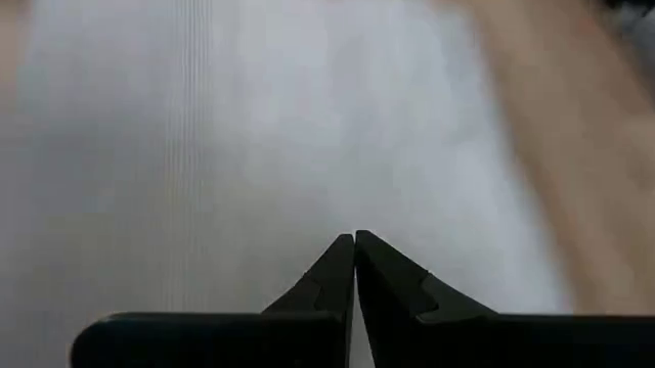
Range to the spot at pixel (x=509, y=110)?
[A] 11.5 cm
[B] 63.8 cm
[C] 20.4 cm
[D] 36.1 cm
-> [C] 20.4 cm
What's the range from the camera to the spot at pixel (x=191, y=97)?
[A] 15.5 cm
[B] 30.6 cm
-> [A] 15.5 cm
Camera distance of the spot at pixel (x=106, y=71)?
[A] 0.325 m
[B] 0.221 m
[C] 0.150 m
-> [C] 0.150 m
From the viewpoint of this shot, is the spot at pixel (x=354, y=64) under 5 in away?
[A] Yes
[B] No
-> [B] No
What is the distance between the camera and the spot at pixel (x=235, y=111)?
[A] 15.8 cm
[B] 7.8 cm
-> [A] 15.8 cm
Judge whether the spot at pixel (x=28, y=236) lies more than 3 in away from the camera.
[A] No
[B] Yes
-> [B] Yes
